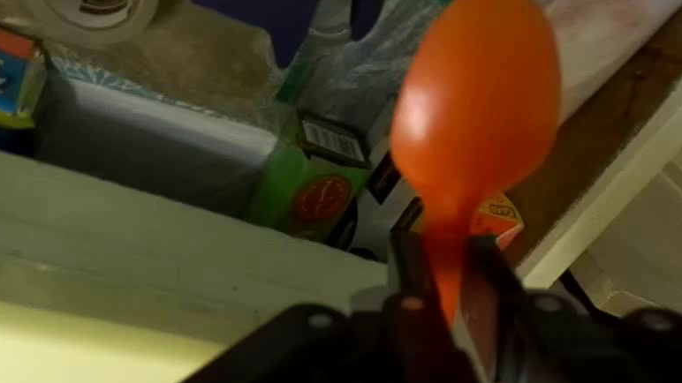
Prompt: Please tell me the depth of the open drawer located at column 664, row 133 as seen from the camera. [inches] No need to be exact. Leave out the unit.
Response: 14

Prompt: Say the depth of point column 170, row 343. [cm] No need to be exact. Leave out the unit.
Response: 22

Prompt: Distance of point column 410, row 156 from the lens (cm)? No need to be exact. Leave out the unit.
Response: 16

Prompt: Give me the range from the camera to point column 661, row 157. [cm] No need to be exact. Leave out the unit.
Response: 37

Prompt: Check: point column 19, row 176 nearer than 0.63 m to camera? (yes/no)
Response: yes

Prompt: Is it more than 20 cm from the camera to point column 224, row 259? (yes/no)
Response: yes

